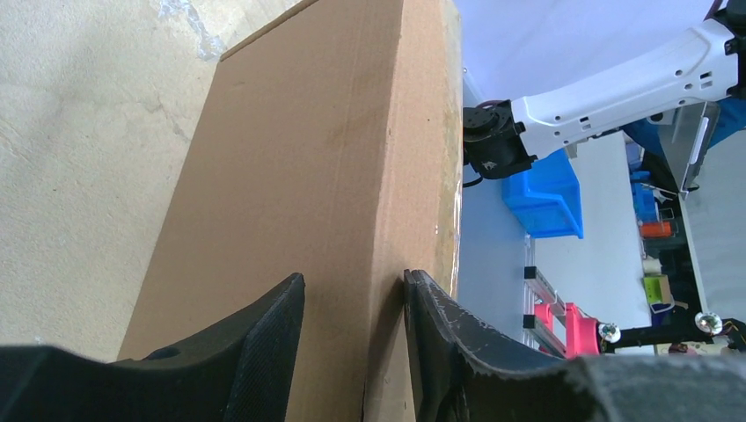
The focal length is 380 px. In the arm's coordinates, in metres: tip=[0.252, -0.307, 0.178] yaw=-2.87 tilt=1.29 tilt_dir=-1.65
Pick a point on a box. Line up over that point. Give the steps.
Box: pixel (317, 193)
Going straight down, the gripper lands at: (358, 276)
Error right in the image ≈ -0.002 m
Error up in the image ≈ 0.039 m
Image right, in the arm's axes = (cos(yaw), sin(yaw)) = (cos(-2.87), sin(-2.87)) = (-0.963, -0.268)
Image up, in the arm's axes = (-sin(yaw), cos(yaw)) = (0.268, -0.963)
Move = error right × image right + error up × image up = -0.002 × (-0.963, -0.268) + 0.039 × (0.268, -0.963) = (0.012, -0.037) m
Goal = tip + move = (0.252, -0.307) + (0.012, -0.037) = (0.264, -0.344) m
Distance to move = √(0.012² + (-0.037)²) = 0.039 m
Already lined up (within 0.02 m)? 0.039 ≥ 0.02, so no
